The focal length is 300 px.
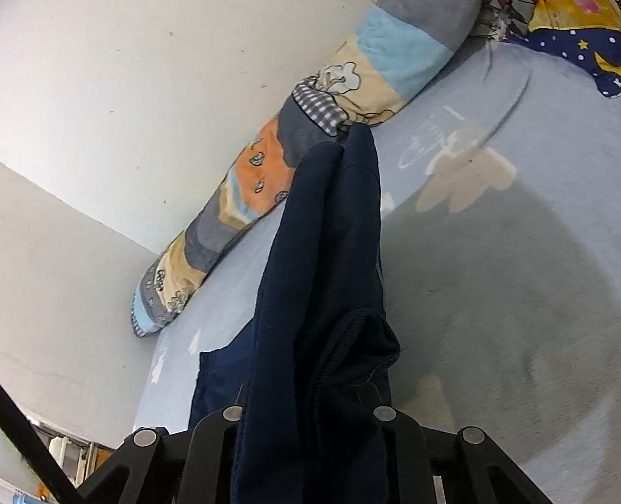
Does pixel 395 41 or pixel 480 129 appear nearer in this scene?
pixel 480 129

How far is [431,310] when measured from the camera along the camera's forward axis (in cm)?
23.5

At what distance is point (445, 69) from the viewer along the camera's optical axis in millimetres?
434

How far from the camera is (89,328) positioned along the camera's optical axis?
100.5 centimetres

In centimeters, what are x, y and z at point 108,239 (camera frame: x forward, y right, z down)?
(129.7, -106.3, -9.0)

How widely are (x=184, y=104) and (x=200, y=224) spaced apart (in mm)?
549

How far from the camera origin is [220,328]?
2.007 ft

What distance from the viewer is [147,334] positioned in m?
1.13

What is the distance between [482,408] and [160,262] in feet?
3.66

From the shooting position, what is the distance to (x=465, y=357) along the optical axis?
185mm

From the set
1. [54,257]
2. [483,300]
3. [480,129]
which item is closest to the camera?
[483,300]

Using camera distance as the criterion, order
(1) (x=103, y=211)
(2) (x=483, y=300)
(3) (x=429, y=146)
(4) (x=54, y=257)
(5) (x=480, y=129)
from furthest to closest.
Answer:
(1) (x=103, y=211)
(4) (x=54, y=257)
(3) (x=429, y=146)
(5) (x=480, y=129)
(2) (x=483, y=300)

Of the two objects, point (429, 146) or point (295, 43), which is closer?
point (429, 146)

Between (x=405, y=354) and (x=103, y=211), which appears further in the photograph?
(x=103, y=211)

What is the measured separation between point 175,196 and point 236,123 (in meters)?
0.47

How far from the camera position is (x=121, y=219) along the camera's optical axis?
1317mm

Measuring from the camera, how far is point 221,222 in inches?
30.37

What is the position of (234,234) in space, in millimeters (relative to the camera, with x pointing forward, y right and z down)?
(799, -209, -49)

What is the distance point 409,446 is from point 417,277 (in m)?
0.23

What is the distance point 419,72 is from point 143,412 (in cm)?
132.0

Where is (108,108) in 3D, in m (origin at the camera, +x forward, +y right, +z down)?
(0.931, -0.843, -0.638)

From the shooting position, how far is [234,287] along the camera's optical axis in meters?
0.67

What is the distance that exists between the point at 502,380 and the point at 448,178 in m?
0.23
